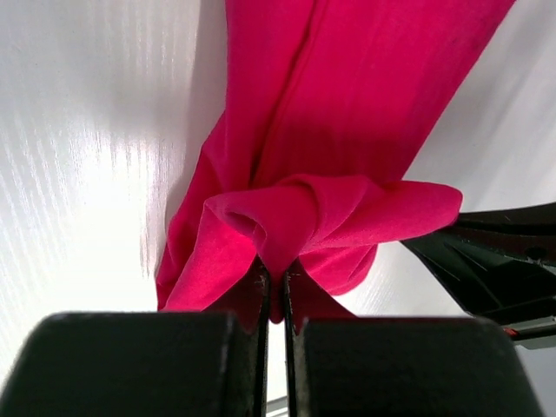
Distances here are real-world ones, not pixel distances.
Quick check: how far is the spot at 3,151 from the spot at 362,313? -> 321 mm or so.
The spot at 3,151 vs the spot at 416,63: is the first one nearer the camera? -> yes
Work out how far the spot at 362,313 is from the camera's viewpoint. -> Around 346 mm.
